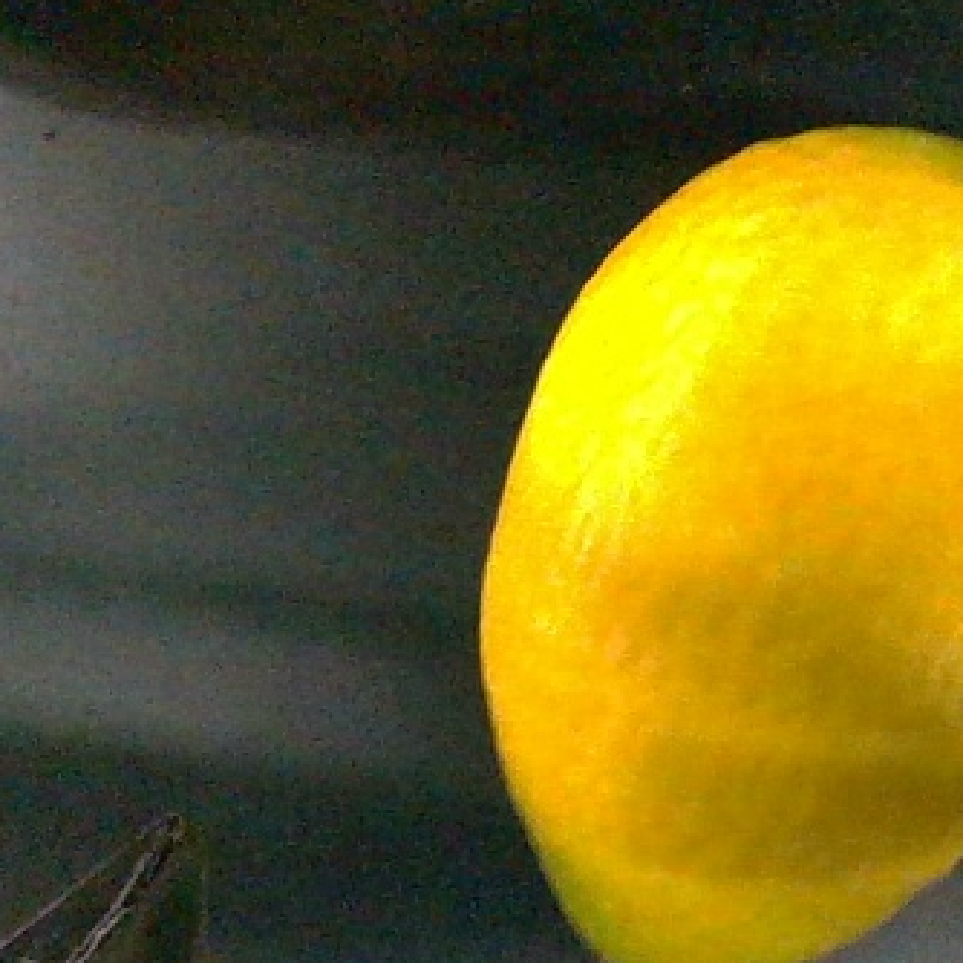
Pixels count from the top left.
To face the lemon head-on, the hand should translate 10 mm right and 30 mm up.
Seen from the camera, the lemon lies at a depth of 87 mm.
